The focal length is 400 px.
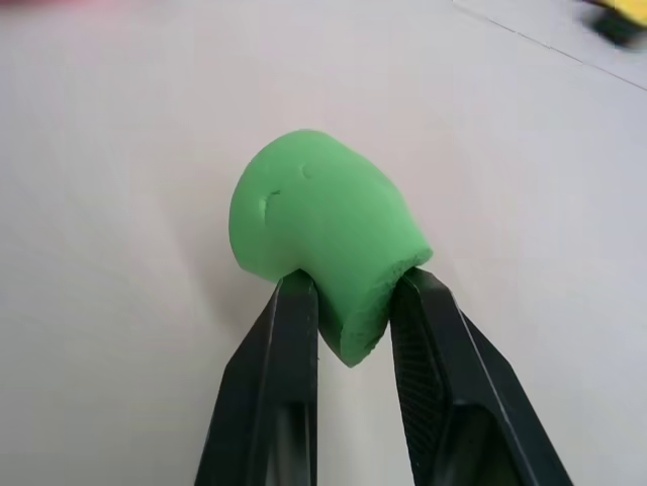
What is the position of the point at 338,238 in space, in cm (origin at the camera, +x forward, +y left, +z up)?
(8.1, -0.4, 0.1)

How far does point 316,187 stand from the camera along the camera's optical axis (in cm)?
8.8

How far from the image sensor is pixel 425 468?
0.068m

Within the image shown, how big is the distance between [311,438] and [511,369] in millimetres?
33

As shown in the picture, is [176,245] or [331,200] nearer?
[331,200]

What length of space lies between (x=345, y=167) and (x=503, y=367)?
5.2 cm

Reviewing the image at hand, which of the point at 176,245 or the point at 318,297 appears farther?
the point at 176,245

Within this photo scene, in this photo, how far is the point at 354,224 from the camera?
8.1 cm

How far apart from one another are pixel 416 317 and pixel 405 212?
0.089 feet

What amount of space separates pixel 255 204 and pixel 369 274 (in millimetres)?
36

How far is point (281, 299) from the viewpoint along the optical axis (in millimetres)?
72

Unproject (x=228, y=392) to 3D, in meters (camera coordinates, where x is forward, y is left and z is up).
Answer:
(0.061, 0.014, -0.023)

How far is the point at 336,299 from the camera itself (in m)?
0.080

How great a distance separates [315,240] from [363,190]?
1.5 centimetres

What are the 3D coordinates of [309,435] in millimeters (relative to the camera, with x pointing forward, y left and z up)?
(60, 1, -29)

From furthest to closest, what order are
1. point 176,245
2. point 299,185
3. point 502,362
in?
point 176,245
point 299,185
point 502,362

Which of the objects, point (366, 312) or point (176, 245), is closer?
point (366, 312)

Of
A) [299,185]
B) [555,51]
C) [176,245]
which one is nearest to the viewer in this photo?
[299,185]

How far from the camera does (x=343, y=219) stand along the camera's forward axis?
8.2 cm

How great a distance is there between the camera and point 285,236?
0.091 metres

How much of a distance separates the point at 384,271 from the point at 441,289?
11mm

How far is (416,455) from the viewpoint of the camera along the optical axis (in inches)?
2.84

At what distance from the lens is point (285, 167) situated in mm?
94
